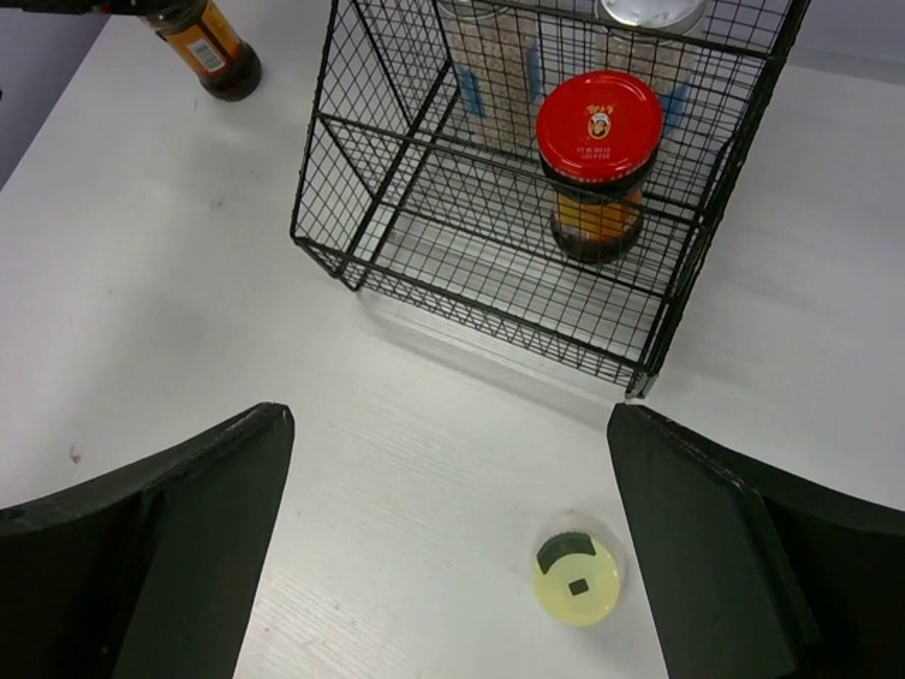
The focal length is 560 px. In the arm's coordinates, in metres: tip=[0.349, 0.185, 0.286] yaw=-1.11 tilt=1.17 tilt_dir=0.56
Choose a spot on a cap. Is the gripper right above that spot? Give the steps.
Cap: pixel (577, 580)
Spot straight below the gripper: (534, 477)
Gap right in the picture ≈ 0.029 m
Gap up in the picture ≈ -0.059 m
Picture right, in the arm's axes = (cos(yaw), sin(yaw)) = (cos(-1.11), sin(-1.11)) = (0.445, -0.896)
Picture up, in the arm's axes = (-sin(yaw), cos(yaw)) = (0.896, 0.445)
Move = gap right × picture right + gap up × picture up = 0.029 × (0.445, -0.896) + (-0.059) × (0.896, 0.445) = (-0.040, -0.052) m
Goal = tip + move = (0.349, 0.185) + (-0.040, -0.052) = (0.309, 0.133) m
Length of the move = √((-0.040)² + (-0.052)²) = 0.066 m
Lined up (within 0.02 m)? 0.066 ≥ 0.02, so no
